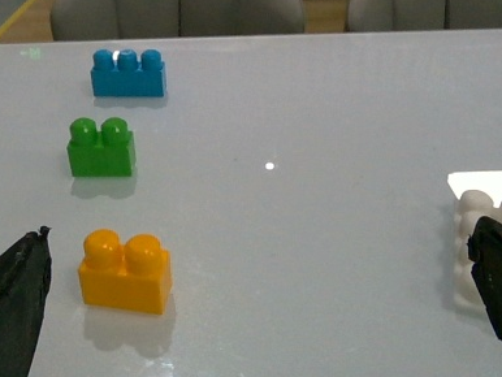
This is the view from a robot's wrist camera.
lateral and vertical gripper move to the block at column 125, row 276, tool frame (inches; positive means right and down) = [-2.5, 8.9]
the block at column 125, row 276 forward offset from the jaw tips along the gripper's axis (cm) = 19.4
